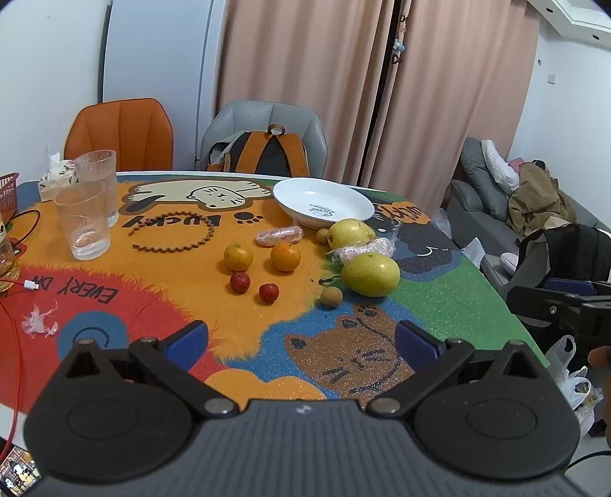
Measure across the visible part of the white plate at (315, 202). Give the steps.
Physical size ≈ 19.7 cm
Edges: (273, 195), (373, 213)
Size in pixels = sqrt((373 - 273)^2 + (213 - 195)^2) = 102 px
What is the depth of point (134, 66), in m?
0.87
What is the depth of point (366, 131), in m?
1.68
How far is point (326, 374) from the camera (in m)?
0.28
